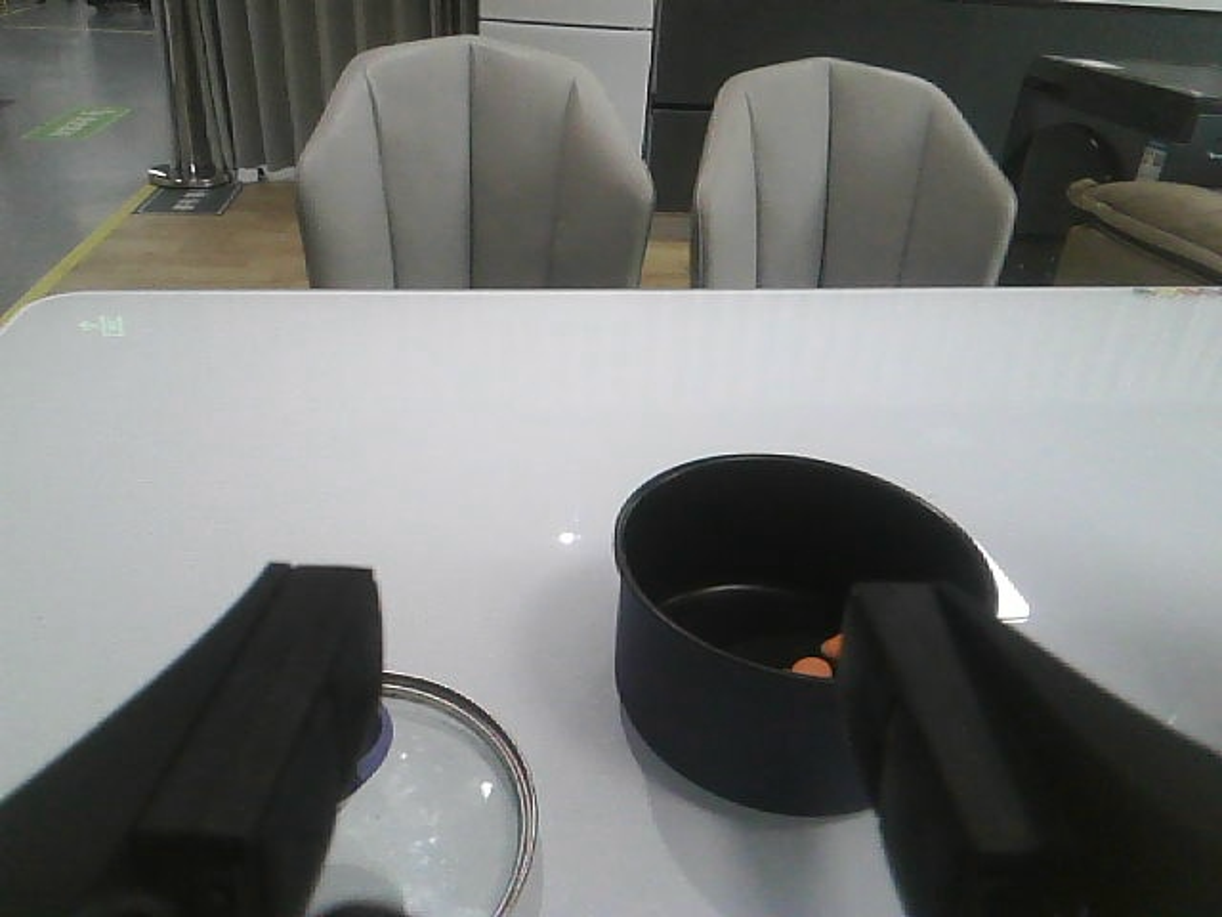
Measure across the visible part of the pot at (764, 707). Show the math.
Physical size ≈ 17.1 cm
Opposite edges: (674, 768), (864, 472)
Apparent size = √((864 - 674)² + (768 - 472)²) = 352 px
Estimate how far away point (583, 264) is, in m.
1.342
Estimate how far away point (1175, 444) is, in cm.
72.9
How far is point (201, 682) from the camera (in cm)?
8.9
